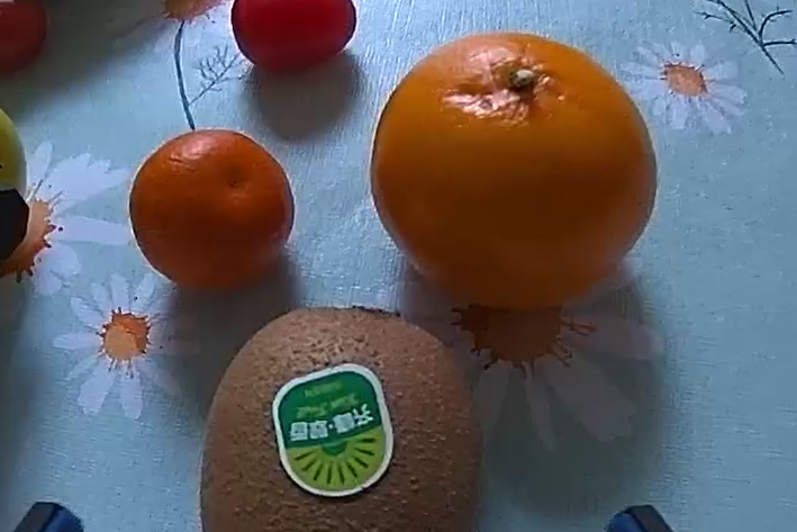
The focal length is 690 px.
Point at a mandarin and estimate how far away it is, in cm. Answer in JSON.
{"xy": [209, 205], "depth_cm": 13.9}
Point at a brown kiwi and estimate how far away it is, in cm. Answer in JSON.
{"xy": [337, 480], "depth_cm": 10.3}
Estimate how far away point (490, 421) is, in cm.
14.2
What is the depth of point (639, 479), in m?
0.132
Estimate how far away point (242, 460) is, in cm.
10.9
